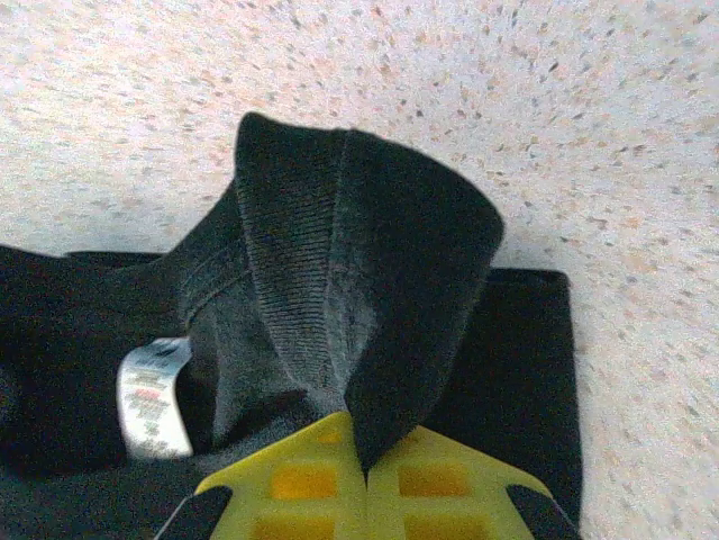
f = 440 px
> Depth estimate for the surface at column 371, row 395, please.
It's about 8.1 cm away.
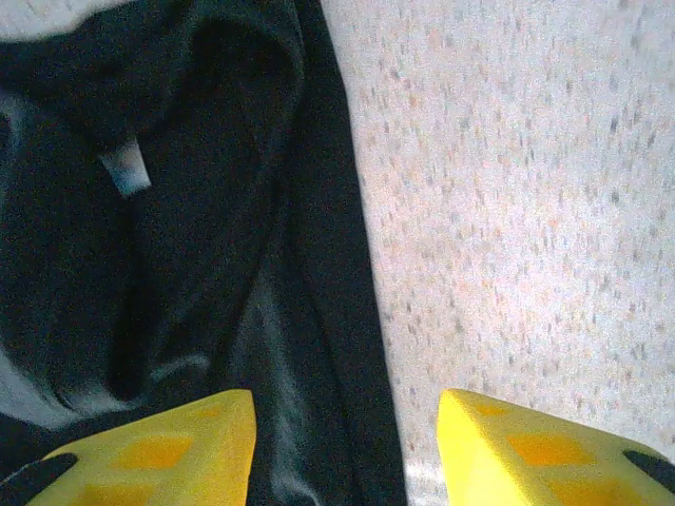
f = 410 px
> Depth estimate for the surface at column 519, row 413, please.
It's about 7.5 cm away.
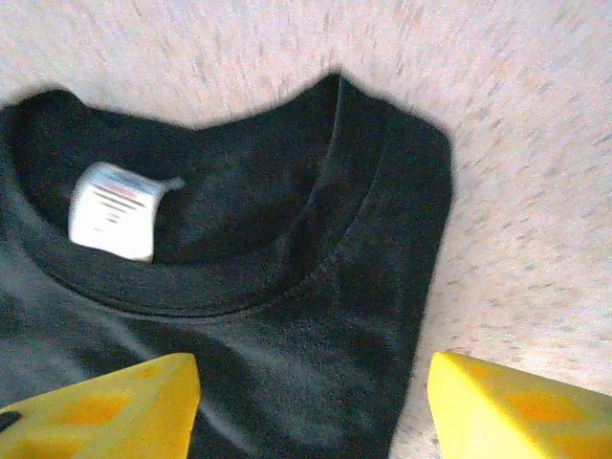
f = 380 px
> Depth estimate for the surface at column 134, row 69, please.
It's about 22.1 cm away.
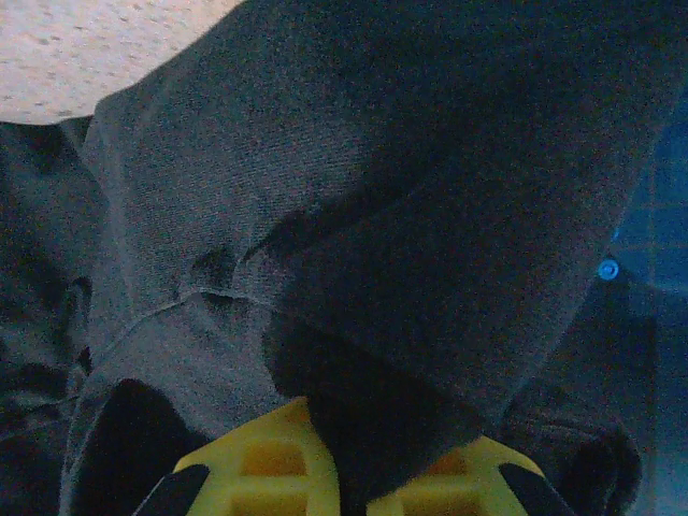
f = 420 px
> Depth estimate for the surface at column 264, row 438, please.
It's about 7.1 cm away.
